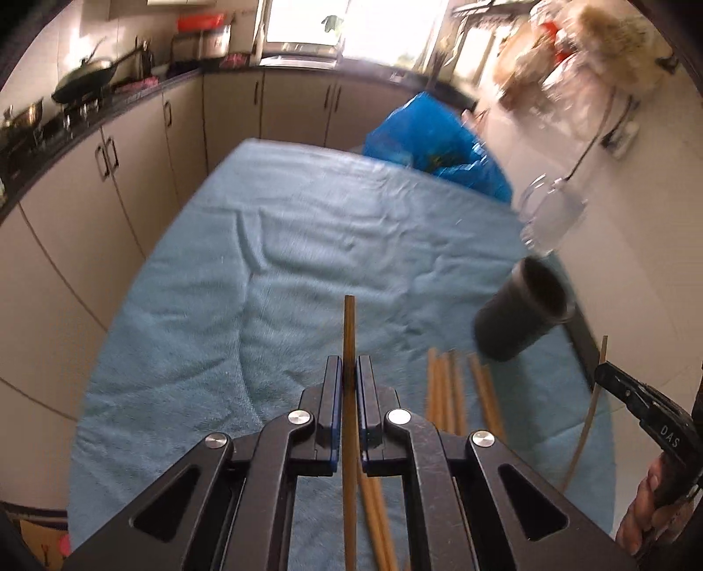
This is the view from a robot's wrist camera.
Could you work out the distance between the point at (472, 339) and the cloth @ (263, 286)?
Approximately 24.0 centimeters
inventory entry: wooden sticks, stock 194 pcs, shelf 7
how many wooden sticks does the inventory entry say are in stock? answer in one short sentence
the entry lists 194 pcs in stock.
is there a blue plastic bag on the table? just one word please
yes
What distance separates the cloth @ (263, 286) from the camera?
Approximately 26.9 centimeters
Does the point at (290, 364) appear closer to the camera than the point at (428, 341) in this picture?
Yes
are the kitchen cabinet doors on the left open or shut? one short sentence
the cabinet doors on the left are shut.
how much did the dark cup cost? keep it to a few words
can't tell from the photo
